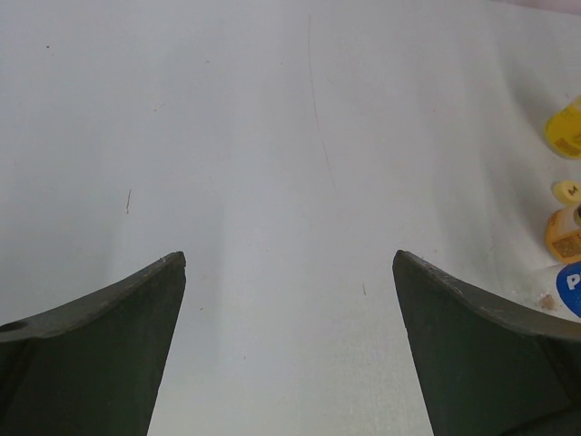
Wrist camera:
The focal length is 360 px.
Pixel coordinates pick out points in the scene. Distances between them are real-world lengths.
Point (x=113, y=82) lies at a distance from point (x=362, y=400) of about 405 millimeters.
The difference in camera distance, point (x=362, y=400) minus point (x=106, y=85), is -74 millimeters.
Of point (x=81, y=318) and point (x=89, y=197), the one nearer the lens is point (x=81, y=318).
